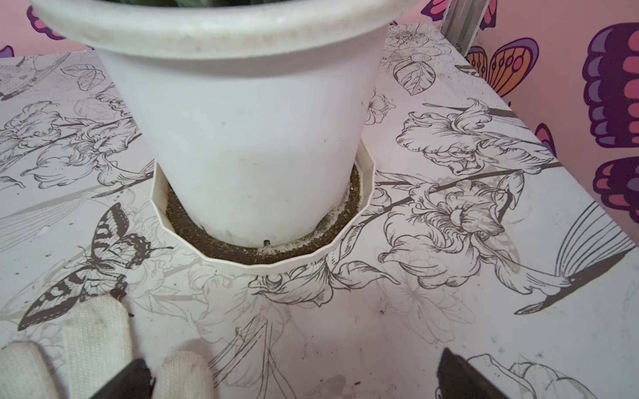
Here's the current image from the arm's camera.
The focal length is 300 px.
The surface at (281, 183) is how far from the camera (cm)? 15.1 cm.
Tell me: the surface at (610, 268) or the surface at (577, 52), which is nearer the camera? The surface at (610, 268).
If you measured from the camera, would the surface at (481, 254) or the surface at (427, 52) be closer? The surface at (481, 254).
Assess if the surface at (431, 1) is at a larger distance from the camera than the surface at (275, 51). Yes.
